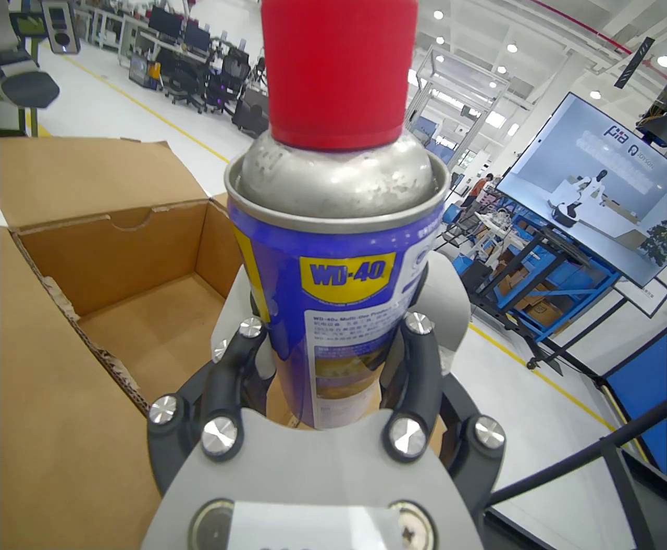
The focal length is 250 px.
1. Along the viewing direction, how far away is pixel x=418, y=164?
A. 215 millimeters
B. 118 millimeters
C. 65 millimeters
C.
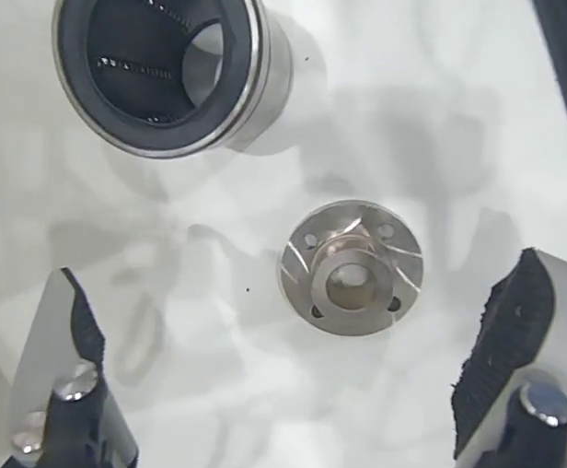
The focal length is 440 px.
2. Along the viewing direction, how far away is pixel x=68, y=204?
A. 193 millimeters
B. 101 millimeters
A.
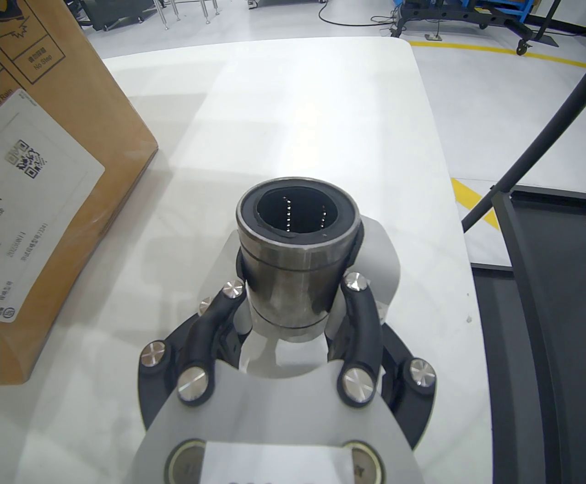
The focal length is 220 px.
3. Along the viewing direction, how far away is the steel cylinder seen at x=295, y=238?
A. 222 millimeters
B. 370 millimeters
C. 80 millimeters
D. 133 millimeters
C.
